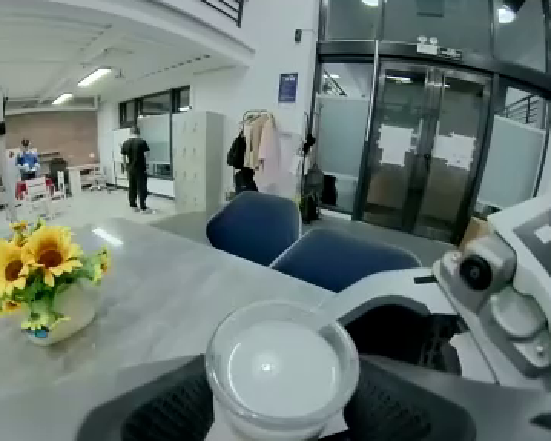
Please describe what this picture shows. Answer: The picture shows a gripper holding a clear cup of white contents near a grey table with yellow flowers and blue chairs, in a bright indoor space with people in the background.
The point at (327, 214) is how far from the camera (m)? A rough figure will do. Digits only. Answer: 3.8
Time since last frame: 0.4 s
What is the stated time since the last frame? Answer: 0.4 s
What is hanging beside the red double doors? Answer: The doors are dark-framed glass, not red; clothes hang nearby.
